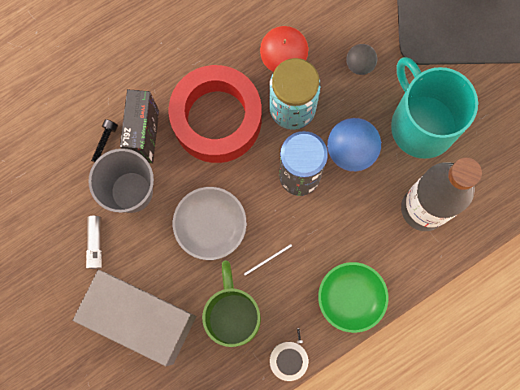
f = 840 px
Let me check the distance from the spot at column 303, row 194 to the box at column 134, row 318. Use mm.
around 263 mm
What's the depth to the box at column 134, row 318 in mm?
around 973 mm
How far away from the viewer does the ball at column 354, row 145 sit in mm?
around 1023 mm
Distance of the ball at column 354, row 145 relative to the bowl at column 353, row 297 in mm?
around 191 mm
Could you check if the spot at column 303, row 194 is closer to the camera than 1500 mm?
yep
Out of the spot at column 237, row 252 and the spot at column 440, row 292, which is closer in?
the spot at column 237, row 252
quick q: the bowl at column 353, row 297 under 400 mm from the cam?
nope
